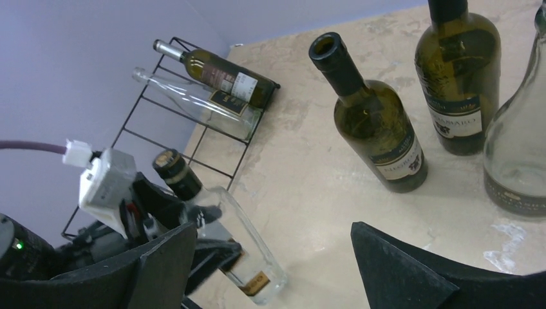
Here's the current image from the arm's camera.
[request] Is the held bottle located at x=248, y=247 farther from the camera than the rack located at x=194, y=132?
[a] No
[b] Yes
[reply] a
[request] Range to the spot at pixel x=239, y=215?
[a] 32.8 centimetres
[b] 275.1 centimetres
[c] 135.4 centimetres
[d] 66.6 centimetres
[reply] a
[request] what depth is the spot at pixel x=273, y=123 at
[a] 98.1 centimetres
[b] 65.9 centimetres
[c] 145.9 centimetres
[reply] b
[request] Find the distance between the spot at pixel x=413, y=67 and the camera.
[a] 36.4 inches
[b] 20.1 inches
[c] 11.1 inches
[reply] b
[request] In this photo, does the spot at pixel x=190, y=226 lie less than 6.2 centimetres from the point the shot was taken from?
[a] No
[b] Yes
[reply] a
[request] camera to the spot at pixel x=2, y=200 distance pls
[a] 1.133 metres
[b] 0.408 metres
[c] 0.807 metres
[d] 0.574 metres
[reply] d
